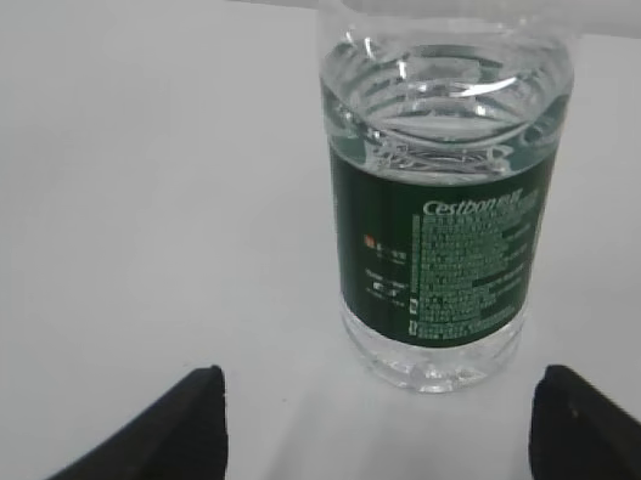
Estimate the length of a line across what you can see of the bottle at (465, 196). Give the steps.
True span ≈ 5.4 cm
Edges: (333, 196), (546, 196)
Apparent span = 546 - 333 = 213 px
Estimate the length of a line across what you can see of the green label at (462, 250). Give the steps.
True span ≈ 5.3 cm
Edges: (339, 248), (533, 252)
Apparent span = √((533 - 339)² + (252 - 248)²) = 194 px
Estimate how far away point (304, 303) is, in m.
0.218
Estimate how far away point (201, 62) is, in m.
0.374
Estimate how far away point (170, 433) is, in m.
0.091
